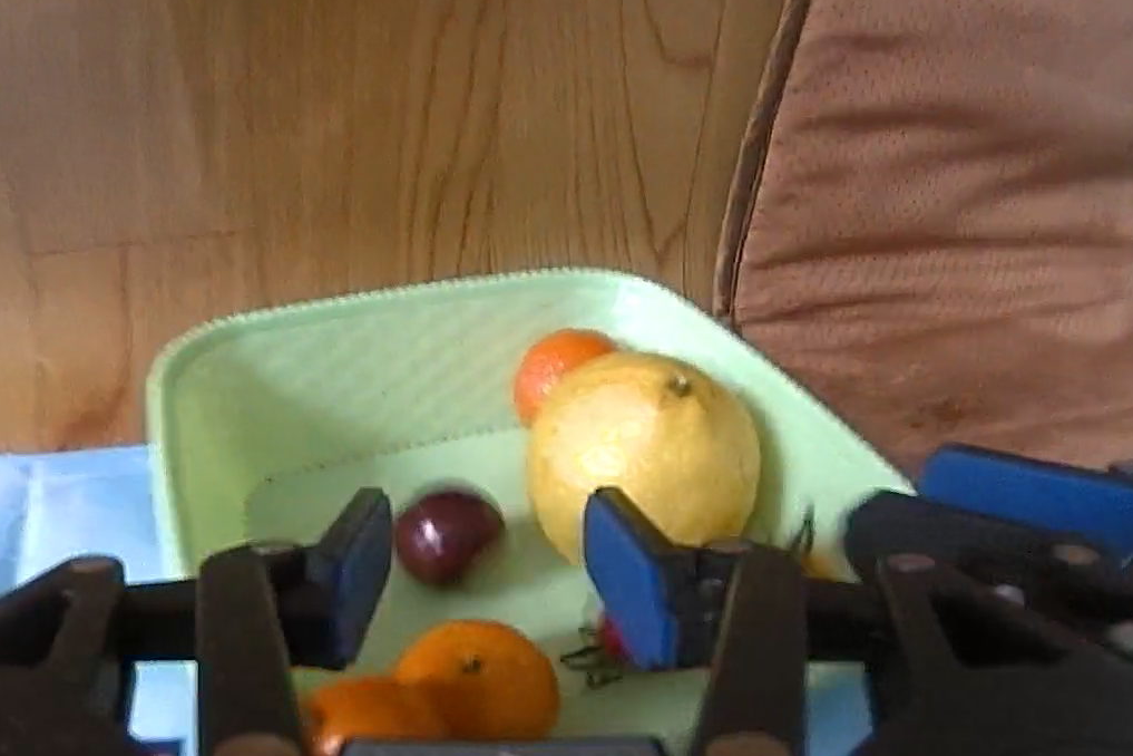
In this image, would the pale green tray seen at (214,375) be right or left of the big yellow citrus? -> left
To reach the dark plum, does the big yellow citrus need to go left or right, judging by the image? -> left
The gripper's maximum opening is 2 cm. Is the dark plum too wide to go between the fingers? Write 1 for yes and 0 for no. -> 1
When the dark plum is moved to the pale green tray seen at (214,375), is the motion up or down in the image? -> up
